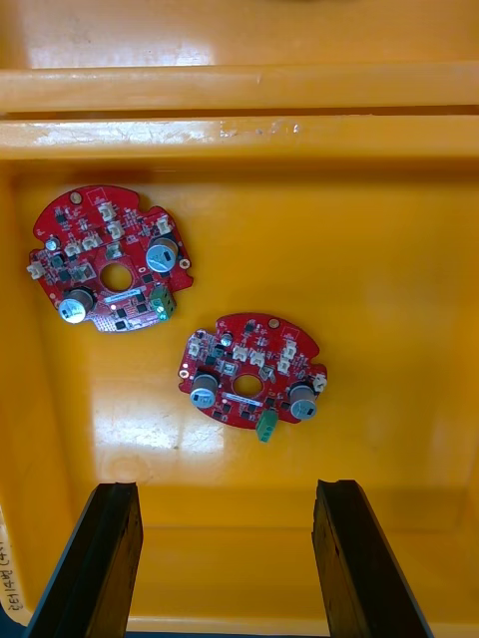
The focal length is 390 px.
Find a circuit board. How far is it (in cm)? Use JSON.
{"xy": [77, 235], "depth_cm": 22.2}
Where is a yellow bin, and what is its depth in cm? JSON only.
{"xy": [344, 175], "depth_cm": 21.9}
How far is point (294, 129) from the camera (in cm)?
15.4
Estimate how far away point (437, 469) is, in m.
0.286
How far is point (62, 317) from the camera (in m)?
0.231
